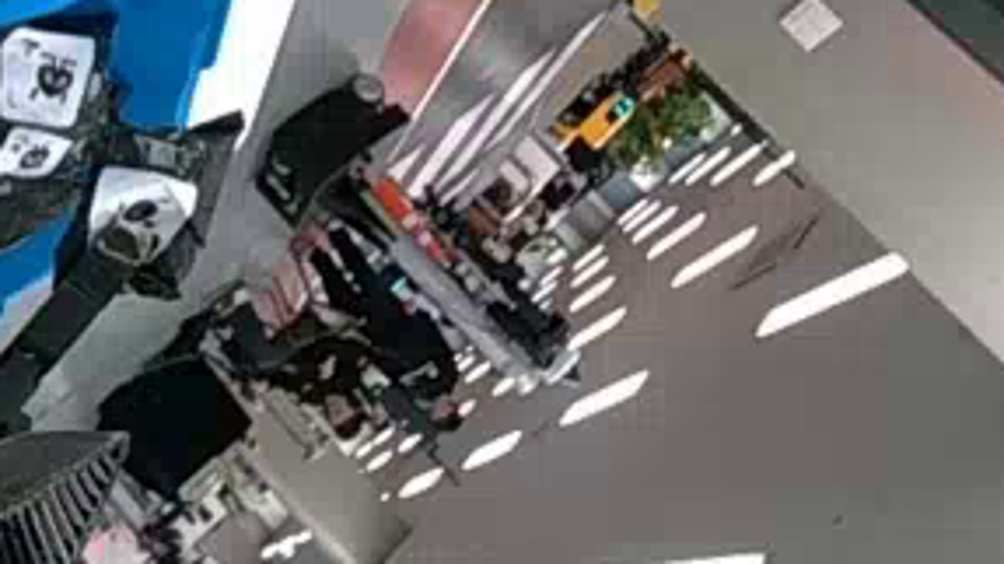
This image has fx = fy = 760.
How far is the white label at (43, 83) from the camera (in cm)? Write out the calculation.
Real size ≈ 5.5 cm
Endpoints: (37, 125), (51, 31)
Size in pixels = √((51 - 37)² + (125 - 31)²) = 95 px
Distance from the camera = focal length · real size / size in pixels = 760 · 5.5 / 95 = 44.0 cm
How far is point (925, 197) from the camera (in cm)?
221.0
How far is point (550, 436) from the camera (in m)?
6.313
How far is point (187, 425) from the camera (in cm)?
498.0
